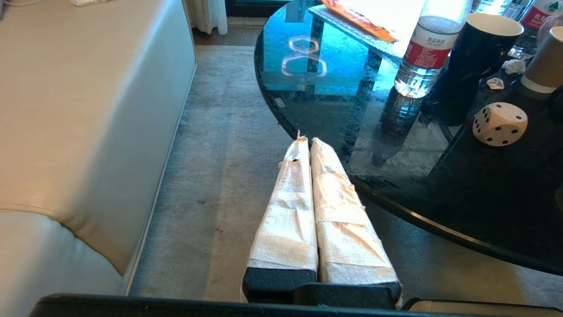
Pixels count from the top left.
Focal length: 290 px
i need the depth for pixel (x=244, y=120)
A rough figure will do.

About 108 cm from the camera.

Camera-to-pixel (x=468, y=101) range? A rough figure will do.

Maybe 51 cm.

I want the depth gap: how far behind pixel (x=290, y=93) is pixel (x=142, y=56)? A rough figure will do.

That's about 8 cm.

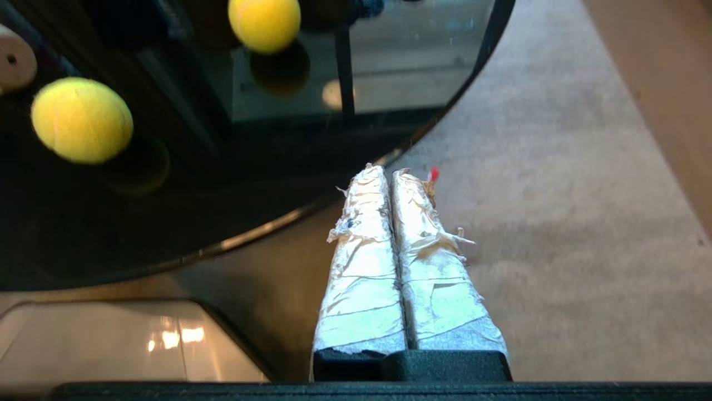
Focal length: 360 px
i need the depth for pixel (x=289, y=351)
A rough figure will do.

About 65 cm from the camera.

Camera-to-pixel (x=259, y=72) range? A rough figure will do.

Maybe 36 cm.

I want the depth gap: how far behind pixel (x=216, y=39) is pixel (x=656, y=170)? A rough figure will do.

That's about 38 cm.

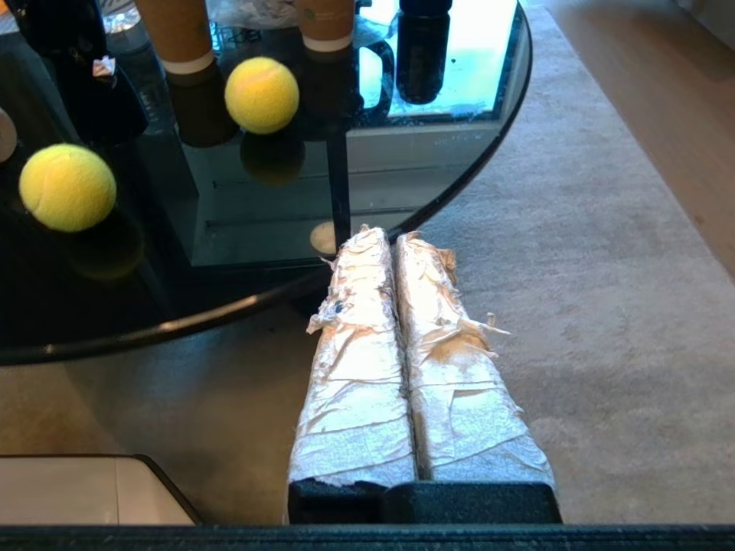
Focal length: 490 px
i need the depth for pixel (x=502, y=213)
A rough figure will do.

About 99 cm from the camera.

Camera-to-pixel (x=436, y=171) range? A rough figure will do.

Maybe 43 cm.

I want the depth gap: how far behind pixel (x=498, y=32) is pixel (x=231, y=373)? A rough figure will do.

That's about 20 cm.

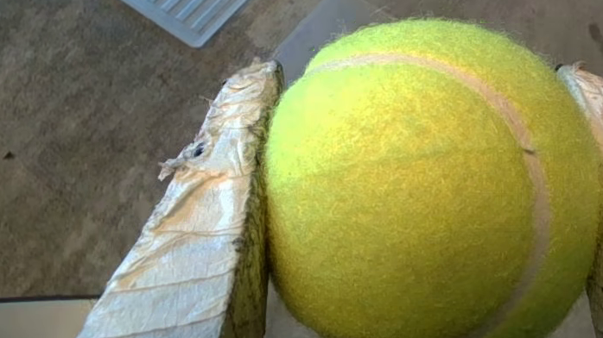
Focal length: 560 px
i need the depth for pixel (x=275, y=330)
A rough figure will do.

About 64 cm from the camera.

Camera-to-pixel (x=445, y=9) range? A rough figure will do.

Maybe 79 cm.

